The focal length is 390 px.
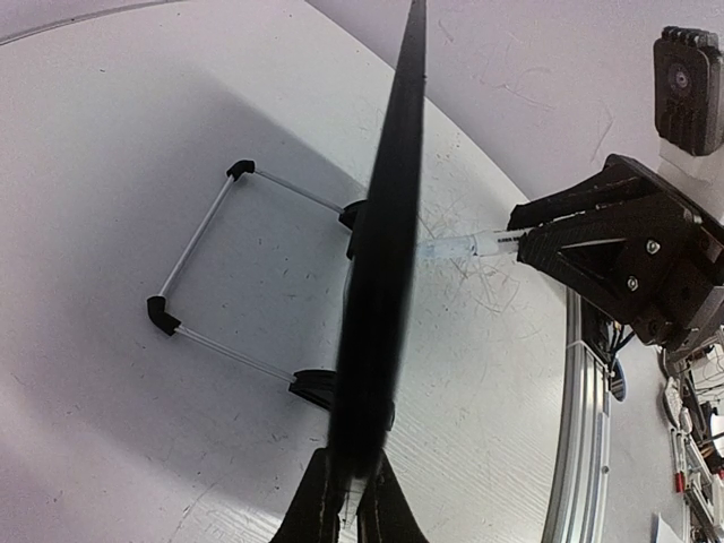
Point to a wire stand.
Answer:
[163, 317]

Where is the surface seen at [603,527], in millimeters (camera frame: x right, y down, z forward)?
(301, 315, 319)

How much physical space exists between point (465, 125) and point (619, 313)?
587mm

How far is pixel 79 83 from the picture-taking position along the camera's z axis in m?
0.265

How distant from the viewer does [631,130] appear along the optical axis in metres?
0.526

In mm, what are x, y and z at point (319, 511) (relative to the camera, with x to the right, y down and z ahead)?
(-6, 47, 63)

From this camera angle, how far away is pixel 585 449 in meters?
0.362

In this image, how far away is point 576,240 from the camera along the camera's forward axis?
0.143m

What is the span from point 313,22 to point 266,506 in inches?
27.04

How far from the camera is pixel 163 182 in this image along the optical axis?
0.884 feet

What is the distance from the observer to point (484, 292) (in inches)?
16.52

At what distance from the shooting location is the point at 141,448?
0.176 metres

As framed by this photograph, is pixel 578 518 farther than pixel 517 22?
No

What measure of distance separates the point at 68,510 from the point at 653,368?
0.967 m

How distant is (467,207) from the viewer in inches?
19.64

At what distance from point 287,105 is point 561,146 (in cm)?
49.5

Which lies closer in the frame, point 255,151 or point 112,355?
point 112,355

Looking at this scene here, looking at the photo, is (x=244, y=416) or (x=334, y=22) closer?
(x=244, y=416)
